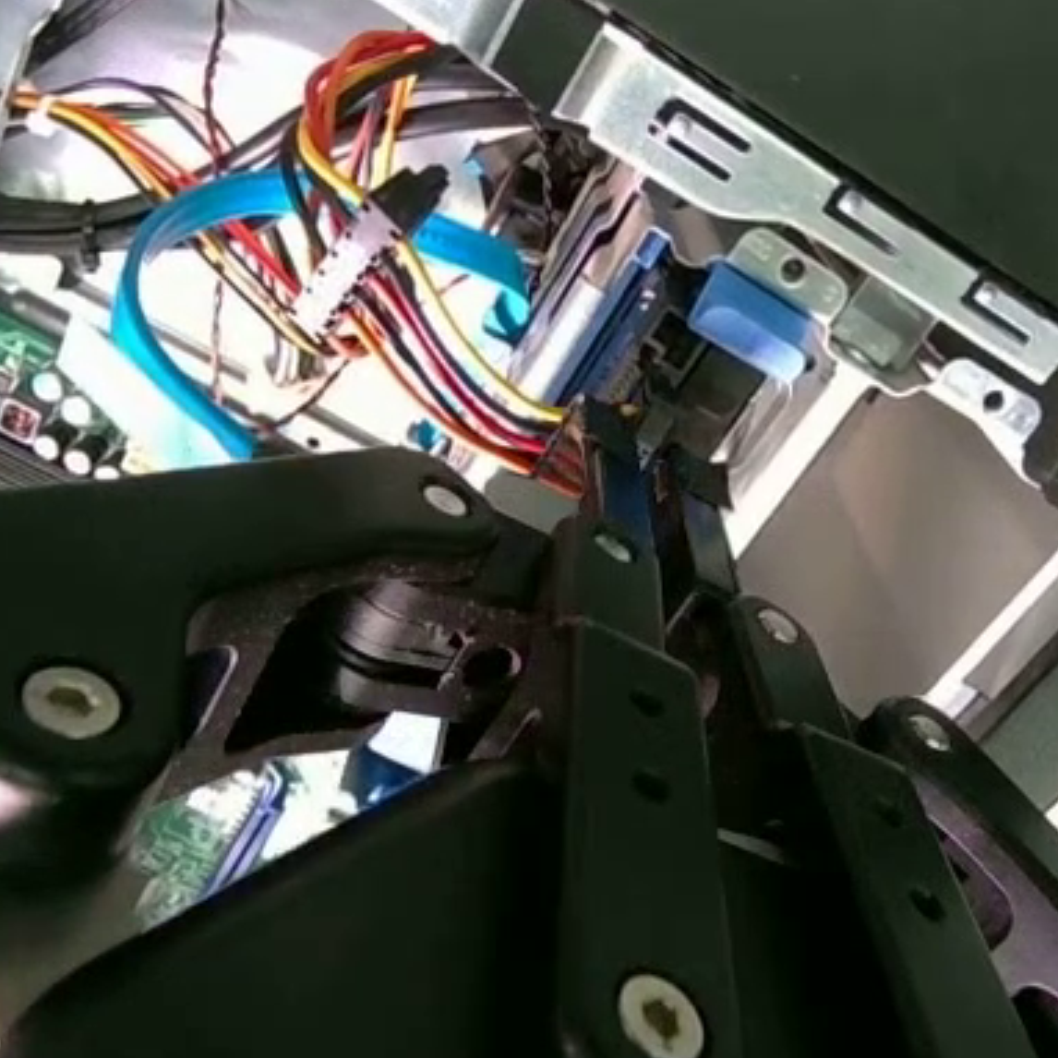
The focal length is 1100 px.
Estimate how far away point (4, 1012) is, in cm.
6.2
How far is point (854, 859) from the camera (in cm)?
8.6
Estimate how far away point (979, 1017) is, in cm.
7.5
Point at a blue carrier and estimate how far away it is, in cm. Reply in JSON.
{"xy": [749, 339], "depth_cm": 15.3}
